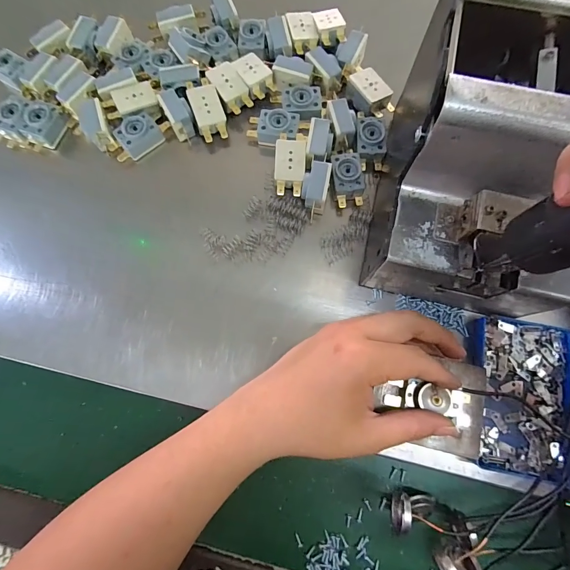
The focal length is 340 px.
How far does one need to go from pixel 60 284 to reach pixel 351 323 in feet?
0.83

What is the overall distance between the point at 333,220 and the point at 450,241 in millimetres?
118

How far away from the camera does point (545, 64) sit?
19.2 cm

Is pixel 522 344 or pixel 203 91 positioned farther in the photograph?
pixel 203 91

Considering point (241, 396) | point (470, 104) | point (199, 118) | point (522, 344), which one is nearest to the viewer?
point (470, 104)

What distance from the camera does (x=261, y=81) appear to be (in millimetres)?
325

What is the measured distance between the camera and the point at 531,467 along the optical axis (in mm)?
249

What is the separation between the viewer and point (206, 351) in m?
0.28

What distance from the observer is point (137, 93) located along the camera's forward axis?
1.055 feet

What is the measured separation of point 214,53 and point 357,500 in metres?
0.43

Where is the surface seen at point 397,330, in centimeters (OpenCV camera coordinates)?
(7.4, 3.0, 22.3)

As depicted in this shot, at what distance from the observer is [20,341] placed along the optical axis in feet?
0.96

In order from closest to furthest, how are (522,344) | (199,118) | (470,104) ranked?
(470,104) → (522,344) → (199,118)

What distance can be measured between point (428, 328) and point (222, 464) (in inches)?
6.19

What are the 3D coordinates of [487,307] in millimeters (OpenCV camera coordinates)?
(163, 18, 273)

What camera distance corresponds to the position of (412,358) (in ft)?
0.70

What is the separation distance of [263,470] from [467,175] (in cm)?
26.7

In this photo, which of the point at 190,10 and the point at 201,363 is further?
the point at 190,10

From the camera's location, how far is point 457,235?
0.714ft

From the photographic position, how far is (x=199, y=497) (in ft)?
0.69

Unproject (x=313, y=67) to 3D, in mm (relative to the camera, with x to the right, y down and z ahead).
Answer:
(27, -206, 323)

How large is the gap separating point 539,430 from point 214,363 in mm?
256

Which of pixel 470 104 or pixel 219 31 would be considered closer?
pixel 470 104
